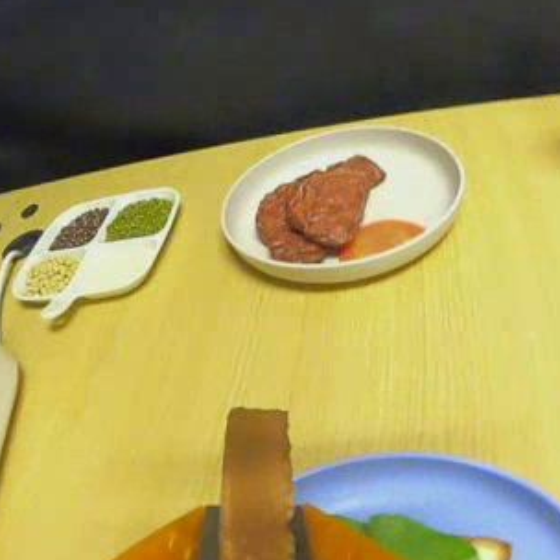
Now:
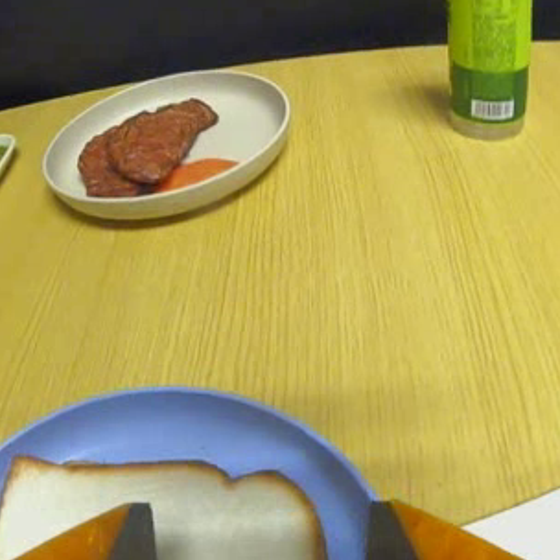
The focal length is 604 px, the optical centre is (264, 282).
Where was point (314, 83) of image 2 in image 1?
[471, 138]
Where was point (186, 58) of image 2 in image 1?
[336, 107]
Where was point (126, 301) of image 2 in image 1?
[330, 362]
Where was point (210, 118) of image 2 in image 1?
[379, 176]
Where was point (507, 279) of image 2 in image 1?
out of view
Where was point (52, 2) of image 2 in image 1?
[198, 52]
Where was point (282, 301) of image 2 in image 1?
[483, 362]
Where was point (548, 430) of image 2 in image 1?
out of view
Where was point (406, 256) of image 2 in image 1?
out of view
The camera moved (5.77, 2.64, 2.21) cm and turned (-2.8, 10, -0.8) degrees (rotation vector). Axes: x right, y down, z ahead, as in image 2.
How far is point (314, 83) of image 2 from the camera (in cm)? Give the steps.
Same point in image 1: (471, 138)
Lens distortion: too large to triangulate
Depth: about 54.0 cm
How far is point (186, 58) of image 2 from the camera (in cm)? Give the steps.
Same point in image 1: (336, 107)
Lens distortion: too large to triangulate
Depth: about 63.0 cm
